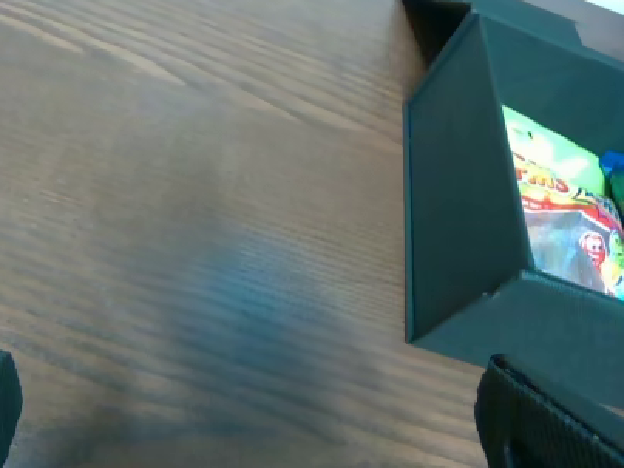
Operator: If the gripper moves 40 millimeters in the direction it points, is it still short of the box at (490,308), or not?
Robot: yes
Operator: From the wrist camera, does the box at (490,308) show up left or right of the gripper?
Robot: right
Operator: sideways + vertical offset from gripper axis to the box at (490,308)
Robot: right by 99 millimeters / down by 54 millimeters
